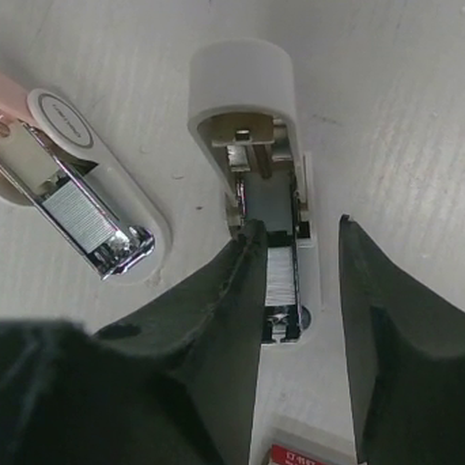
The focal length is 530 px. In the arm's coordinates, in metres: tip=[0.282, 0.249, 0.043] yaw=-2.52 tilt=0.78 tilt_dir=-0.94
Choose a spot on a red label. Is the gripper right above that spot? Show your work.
Red label: at (295, 461)
Where the gripper would land: (303, 227)
Offset right in the picture ≈ -0.003 m
Offset up in the picture ≈ -0.084 m
Picture right, in the arm's axes = (cos(yaw), sin(yaw)) = (cos(-2.52), sin(-2.52)) = (-0.813, -0.582)
Picture up, in the arm's axes = (-sin(yaw), cos(yaw)) = (0.582, -0.813)
Move = offset right × picture right + offset up × picture up = -0.003 × (-0.813, -0.582) + (-0.084) × (0.582, -0.813) = (-0.046, 0.070) m
Goal = tip + move = (0.282, 0.249) + (-0.046, 0.070) = (0.236, 0.319) m
Length of the move = √((-0.046)² + 0.070²) = 0.084 m
Lined up (within 0.02 m)? 0.084 ≥ 0.02, so no
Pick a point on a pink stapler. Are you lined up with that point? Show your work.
Pink stapler: at (31, 148)
Where the gripper would land: (303, 227)
Offset right in the picture ≈ -0.078 m
Offset up in the picture ≈ 0.023 m
Picture right, in the arm's axes = (cos(yaw), sin(yaw)) = (cos(-2.52), sin(-2.52)) = (-0.813, -0.582)
Picture up, in the arm's axes = (-sin(yaw), cos(yaw)) = (0.582, -0.813)
Move = offset right × picture right + offset up × picture up = -0.078 × (-0.813, -0.582) + 0.023 × (0.582, -0.813) = (0.077, 0.027) m
Goal = tip + move = (0.282, 0.249) + (0.077, 0.027) = (0.359, 0.276) m
Length of the move = √(0.077² + 0.027²) = 0.082 m
Lined up (within 0.02 m)? 0.082 ≥ 0.02, so no
